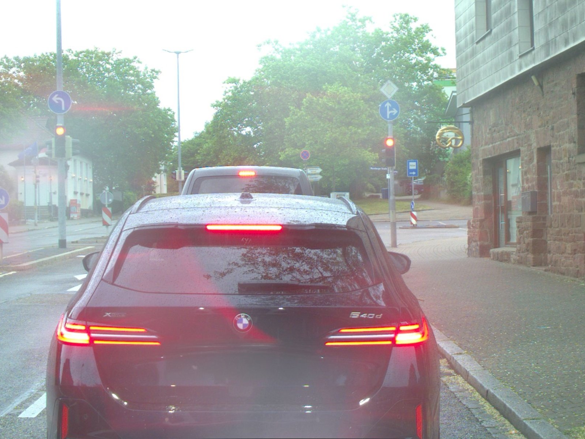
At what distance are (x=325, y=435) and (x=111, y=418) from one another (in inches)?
35.6

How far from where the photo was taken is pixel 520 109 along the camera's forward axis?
2347 centimetres

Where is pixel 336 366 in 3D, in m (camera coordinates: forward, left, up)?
(5.36, -0.19, -0.63)

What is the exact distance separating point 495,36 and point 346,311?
19.4m

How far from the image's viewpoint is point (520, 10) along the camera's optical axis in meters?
22.1

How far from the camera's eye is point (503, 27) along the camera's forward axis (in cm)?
2341

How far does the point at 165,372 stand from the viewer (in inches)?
207

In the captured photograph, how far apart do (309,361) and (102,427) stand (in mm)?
920

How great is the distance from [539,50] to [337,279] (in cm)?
1692

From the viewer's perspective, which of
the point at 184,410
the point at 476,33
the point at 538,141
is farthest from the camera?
the point at 476,33

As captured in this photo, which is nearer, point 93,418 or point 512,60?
point 93,418

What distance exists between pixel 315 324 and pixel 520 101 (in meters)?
18.8

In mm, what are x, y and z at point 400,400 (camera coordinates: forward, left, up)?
(5325, -459, -764)

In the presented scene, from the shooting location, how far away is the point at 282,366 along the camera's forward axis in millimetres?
5279

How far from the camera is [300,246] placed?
5.29m

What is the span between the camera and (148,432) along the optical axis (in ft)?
17.3

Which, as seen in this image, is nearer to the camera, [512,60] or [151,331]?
[151,331]

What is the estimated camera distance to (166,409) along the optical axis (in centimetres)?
529

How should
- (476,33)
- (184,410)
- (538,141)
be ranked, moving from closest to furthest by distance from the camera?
(184,410)
(538,141)
(476,33)

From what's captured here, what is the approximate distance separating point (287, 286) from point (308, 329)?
8.2 inches

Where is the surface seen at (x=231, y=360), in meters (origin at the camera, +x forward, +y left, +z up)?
(5.27, 0.26, -0.59)

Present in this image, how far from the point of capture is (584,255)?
19.0 m

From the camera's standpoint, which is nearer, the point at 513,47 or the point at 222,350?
the point at 222,350
